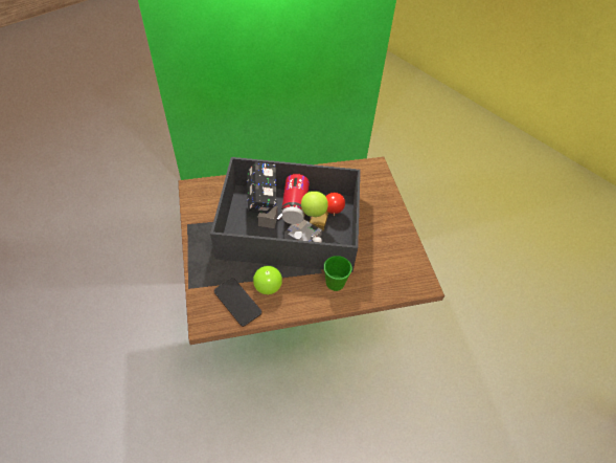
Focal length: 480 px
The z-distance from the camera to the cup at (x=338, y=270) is 4.5 feet.
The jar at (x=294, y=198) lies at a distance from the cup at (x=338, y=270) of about 0.8 feet.
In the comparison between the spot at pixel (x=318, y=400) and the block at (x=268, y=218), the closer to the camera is the block at (x=268, y=218).
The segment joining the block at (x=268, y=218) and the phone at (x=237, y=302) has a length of 0.9 feet.
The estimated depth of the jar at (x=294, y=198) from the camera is 4.6 feet.
